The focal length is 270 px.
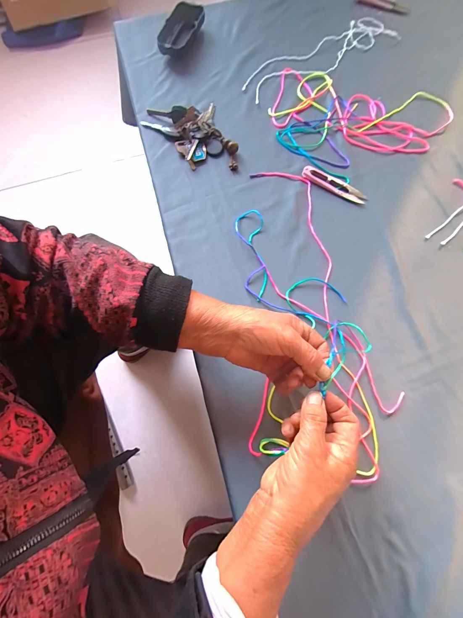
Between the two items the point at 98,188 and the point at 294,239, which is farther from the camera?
the point at 98,188

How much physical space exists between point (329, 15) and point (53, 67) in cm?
126.6

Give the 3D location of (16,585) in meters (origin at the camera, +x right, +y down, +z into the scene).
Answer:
(-0.130, 0.167, 0.166)

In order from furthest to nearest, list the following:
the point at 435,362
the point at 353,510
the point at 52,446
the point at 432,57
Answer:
the point at 432,57 → the point at 435,362 → the point at 353,510 → the point at 52,446

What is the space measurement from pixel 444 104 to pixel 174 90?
0.457 m

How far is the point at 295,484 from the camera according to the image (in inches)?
8.60

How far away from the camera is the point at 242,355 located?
278mm

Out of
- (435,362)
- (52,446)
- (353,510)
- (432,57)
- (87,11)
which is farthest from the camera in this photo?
(87,11)

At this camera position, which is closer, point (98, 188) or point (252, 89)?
point (252, 89)

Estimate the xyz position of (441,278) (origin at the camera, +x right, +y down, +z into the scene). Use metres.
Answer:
(0.288, -0.041, 0.375)

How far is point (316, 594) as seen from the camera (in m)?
0.287

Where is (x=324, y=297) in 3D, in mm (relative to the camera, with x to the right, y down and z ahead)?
(124, -15, 366)

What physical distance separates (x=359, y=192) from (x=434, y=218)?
114mm

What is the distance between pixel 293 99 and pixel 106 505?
752 millimetres

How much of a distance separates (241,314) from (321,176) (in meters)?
0.284

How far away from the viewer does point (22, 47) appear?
1.167 m

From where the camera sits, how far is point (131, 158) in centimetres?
99.5

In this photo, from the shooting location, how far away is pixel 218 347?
0.273 metres

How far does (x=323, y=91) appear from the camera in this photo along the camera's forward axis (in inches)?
18.57

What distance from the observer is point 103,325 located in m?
0.261

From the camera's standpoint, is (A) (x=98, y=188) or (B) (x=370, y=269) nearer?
(B) (x=370, y=269)

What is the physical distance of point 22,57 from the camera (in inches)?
47.10

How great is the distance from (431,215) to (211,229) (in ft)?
1.056
